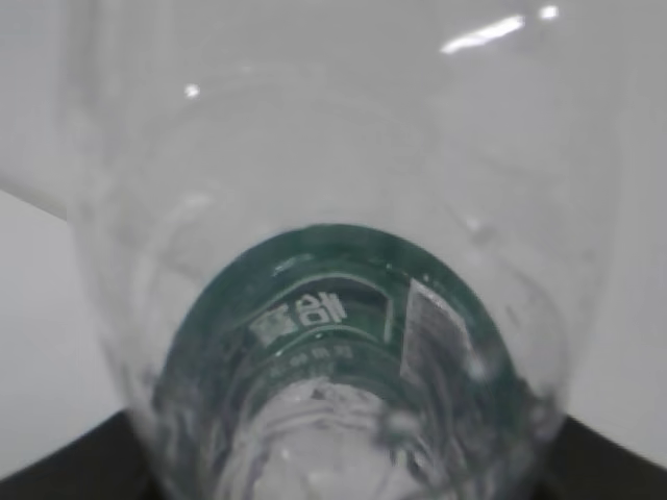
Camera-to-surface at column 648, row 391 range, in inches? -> approximately 18.4 inches
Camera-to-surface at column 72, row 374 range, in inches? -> approximately 15.4 inches
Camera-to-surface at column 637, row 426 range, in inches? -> approximately 19.1 inches
